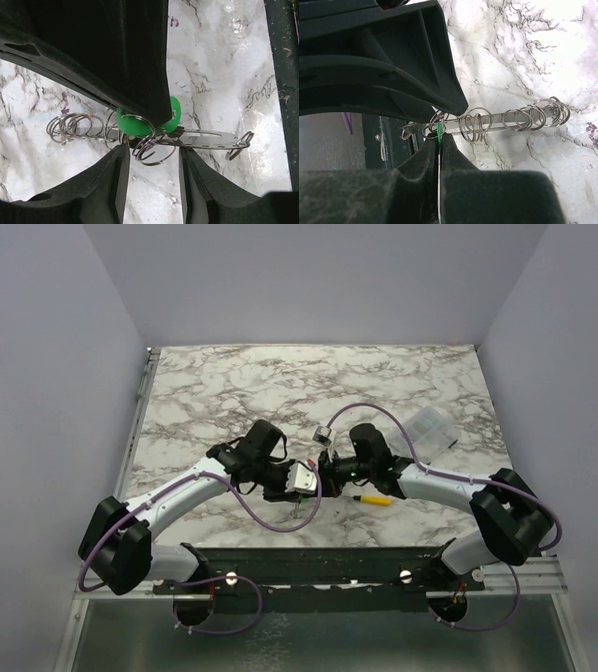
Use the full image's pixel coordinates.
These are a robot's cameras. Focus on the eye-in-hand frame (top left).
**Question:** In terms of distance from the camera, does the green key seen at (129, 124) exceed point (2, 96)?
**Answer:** no

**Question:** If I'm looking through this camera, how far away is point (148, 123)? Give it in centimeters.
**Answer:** 12.6

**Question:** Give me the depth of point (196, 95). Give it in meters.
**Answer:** 0.236

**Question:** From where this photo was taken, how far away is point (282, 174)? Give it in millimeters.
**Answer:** 225

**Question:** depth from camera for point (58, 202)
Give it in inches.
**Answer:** 2.7

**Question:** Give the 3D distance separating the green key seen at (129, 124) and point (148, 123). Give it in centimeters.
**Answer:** 1.0

